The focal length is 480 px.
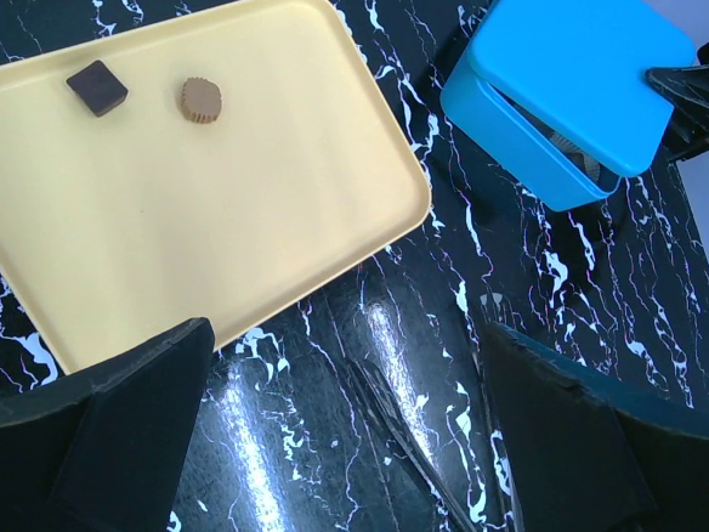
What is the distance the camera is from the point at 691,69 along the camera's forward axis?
42.0 centimetres

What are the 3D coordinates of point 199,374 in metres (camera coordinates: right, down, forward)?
(-0.046, 0.032, 0.139)

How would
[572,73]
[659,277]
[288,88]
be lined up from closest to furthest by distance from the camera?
[288,88] → [572,73] → [659,277]

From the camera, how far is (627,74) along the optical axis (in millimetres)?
424

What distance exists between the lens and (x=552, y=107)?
0.40 m

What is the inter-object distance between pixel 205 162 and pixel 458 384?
27.7 cm

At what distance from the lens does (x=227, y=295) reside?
0.34m

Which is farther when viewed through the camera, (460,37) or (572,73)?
(460,37)

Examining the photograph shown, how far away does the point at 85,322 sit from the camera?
0.981 feet

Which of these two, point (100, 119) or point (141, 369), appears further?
point (100, 119)

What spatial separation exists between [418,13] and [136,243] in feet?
1.10

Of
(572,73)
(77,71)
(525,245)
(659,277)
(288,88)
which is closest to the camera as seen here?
(77,71)

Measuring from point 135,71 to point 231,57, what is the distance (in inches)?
2.82

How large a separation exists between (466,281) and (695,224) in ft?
1.23

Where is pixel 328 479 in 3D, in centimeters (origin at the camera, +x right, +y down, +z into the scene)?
(-2.0, 16.1, 35.3)

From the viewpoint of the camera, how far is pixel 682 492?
0.06 meters

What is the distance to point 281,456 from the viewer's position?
341mm

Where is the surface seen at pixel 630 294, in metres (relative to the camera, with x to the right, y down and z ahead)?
(0.309, 0.032, 0.526)

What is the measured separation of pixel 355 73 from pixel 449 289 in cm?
20.6

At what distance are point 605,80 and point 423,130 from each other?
0.536 feet

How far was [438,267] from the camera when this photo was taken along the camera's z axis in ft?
1.39

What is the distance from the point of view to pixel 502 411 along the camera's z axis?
130 millimetres

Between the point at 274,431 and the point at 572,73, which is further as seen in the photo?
the point at 572,73
